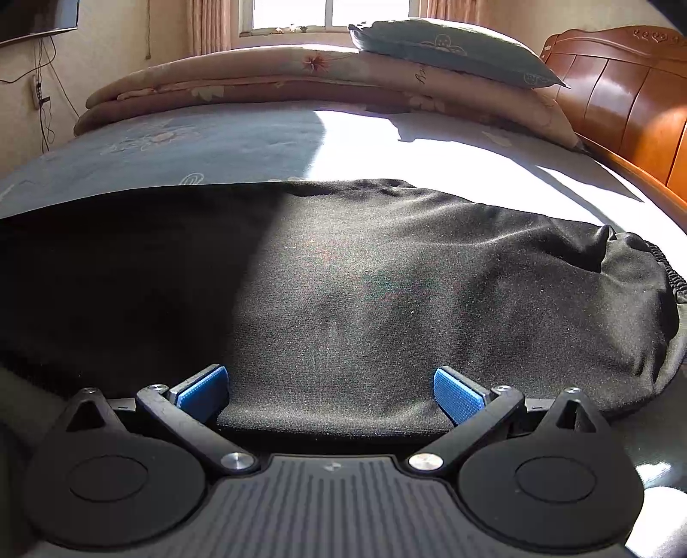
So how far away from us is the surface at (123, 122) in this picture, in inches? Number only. 31.6
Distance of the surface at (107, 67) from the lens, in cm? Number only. 129.1
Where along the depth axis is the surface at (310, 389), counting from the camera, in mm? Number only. 141
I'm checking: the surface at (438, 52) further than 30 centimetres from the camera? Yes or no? Yes.
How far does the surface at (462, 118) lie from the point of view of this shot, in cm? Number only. 83.8
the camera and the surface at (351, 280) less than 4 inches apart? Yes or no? No.
